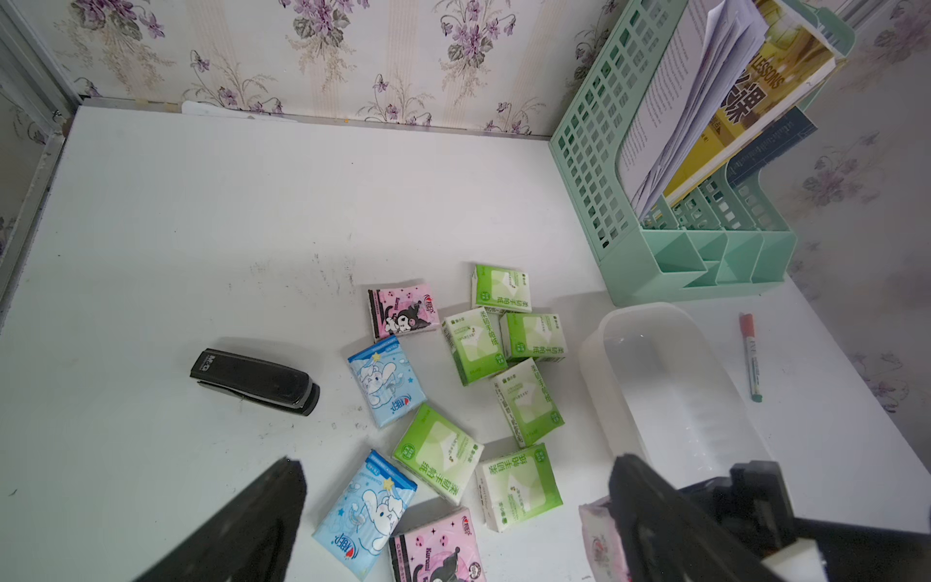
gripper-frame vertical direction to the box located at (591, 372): Down.
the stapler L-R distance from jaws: Left: 18 cm.
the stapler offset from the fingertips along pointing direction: 16 cm.
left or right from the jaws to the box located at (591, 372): Right.
